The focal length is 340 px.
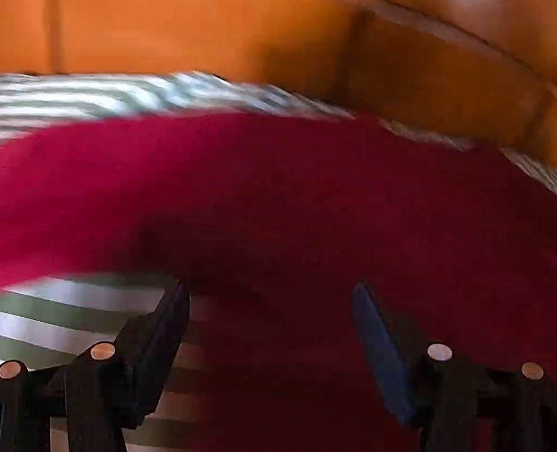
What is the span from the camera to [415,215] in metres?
0.231

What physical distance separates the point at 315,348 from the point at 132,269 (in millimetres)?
112

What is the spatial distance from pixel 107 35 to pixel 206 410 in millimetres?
424

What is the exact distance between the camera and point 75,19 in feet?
1.024

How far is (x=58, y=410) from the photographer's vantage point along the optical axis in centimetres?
6.2

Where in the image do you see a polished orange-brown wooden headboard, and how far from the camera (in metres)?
(215,23), 0.349 metres

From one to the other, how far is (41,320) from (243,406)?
0.120 m

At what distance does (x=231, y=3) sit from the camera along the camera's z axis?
1.085 feet

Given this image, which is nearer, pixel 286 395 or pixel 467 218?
pixel 286 395

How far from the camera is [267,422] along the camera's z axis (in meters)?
0.138

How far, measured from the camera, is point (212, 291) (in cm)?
18.0

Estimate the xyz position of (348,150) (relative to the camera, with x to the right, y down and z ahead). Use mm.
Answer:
(57, -60, 266)

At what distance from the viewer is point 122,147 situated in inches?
8.69

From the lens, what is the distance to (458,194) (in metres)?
0.258

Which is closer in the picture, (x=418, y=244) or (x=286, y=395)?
(x=286, y=395)

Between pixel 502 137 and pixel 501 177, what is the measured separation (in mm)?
289

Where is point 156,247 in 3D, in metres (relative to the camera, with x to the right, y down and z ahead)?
(-0.071, 0.013, 0.189)
